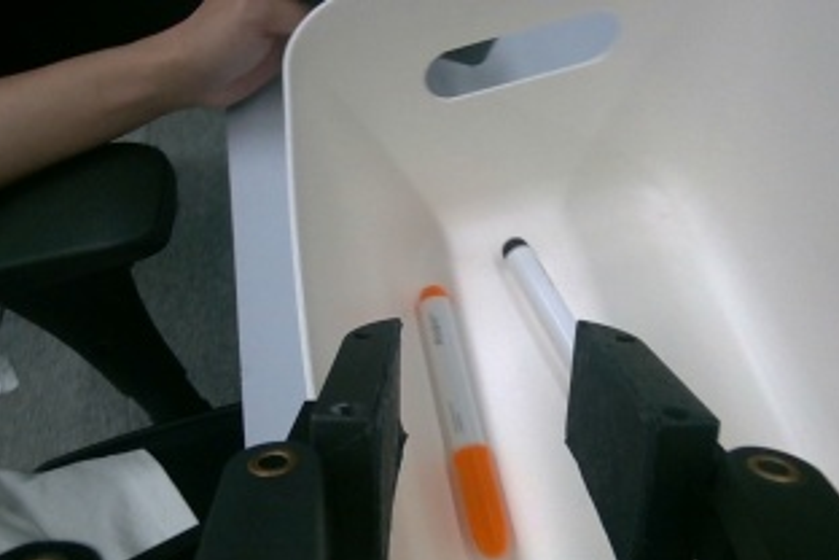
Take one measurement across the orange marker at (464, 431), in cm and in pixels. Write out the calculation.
True size ~ 13.0 cm
Edges: (426, 290), (498, 555)
Apparent size = sqrt((498 - 426)**2 + (555 - 290)**2) = 275 px
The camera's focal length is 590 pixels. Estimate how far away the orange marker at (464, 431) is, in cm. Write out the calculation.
Distance from the camera = focal length * true size / apparent size = 590 * 13.0 / 275 = 27.9 cm
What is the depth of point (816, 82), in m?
0.206
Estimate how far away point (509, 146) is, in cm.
29.0
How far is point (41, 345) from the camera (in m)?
1.201
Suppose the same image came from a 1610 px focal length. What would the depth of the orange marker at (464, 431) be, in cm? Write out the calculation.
Distance from the camera = focal length * true size / apparent size = 1610 * 13.0 / 275 = 76.1 cm
